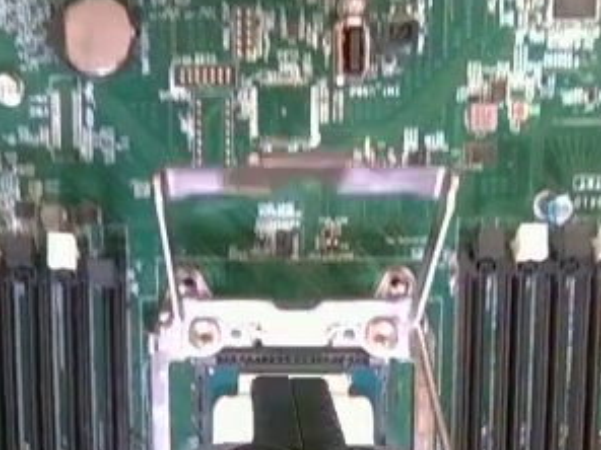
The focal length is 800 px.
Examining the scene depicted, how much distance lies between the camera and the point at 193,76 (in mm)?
203

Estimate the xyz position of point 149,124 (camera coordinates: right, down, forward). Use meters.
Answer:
(-0.039, -0.026, 0.205)

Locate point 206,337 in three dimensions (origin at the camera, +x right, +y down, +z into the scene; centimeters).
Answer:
(-2.5, 2.9, 20.7)

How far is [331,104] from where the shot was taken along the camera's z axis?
8.13 inches

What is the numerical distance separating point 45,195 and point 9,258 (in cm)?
2.3

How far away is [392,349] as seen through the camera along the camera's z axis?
0.211m

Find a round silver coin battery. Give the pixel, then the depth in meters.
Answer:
(98,31), 0.195 meters

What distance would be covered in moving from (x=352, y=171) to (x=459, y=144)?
0.028 metres

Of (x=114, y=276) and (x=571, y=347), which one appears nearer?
(x=114, y=276)

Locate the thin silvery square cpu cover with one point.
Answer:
[305,175]

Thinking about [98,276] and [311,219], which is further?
[311,219]

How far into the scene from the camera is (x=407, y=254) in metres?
0.214

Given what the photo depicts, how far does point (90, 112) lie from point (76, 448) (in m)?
0.091

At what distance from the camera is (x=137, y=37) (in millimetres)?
197

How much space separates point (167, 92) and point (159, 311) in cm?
5.8

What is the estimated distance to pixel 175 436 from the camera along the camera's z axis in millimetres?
217

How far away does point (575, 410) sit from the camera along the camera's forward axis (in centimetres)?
21.9

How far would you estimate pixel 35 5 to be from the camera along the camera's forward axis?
19.8cm
